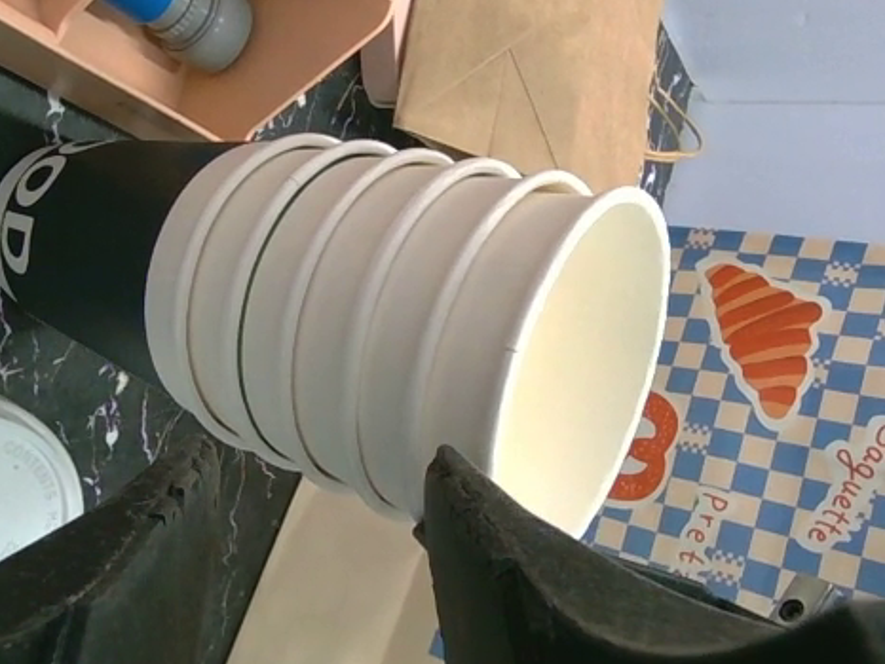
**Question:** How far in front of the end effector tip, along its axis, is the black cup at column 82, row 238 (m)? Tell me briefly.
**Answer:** 0.081 m ahead.

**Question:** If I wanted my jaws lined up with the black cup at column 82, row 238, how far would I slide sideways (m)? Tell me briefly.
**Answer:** About 0.064 m to the left.

